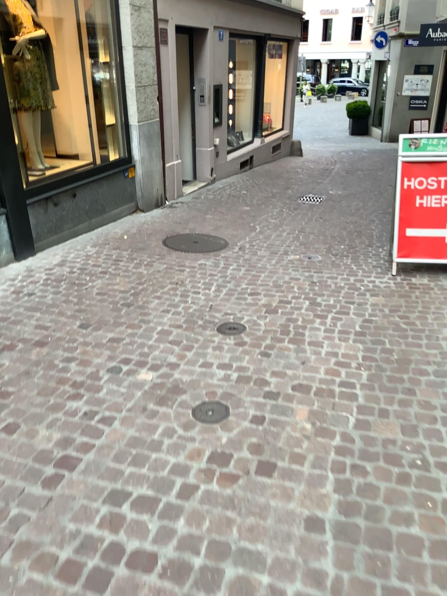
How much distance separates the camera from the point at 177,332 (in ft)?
10.8

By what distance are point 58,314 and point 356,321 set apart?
2.09m

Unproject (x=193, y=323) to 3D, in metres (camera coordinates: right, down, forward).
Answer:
(-0.20, 0.22, 3.42)

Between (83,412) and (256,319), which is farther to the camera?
(256,319)

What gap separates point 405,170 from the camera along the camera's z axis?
4.28 m

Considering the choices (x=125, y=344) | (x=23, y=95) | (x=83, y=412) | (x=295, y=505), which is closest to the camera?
(x=295, y=505)

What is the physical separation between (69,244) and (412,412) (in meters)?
3.65

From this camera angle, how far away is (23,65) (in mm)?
4426

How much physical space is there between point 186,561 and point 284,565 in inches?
13.0

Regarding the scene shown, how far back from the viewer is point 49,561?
1677 millimetres

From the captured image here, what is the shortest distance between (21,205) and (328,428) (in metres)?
3.39

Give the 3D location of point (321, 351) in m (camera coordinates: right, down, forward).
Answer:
(0.60, 0.37, 3.02)

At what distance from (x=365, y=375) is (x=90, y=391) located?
1505 mm

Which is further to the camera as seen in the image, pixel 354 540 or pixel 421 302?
pixel 421 302

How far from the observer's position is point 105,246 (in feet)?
16.1

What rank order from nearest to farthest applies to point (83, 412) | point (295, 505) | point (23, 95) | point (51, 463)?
point (295, 505), point (51, 463), point (83, 412), point (23, 95)

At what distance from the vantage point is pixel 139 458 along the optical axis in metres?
2.16

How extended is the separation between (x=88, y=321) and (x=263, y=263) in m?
1.84

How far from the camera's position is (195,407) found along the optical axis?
253 cm

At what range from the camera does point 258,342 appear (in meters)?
3.16

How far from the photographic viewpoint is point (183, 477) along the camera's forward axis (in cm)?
205

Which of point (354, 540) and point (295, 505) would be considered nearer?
point (354, 540)

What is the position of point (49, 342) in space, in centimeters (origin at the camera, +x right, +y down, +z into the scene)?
(-110, 32, 312)
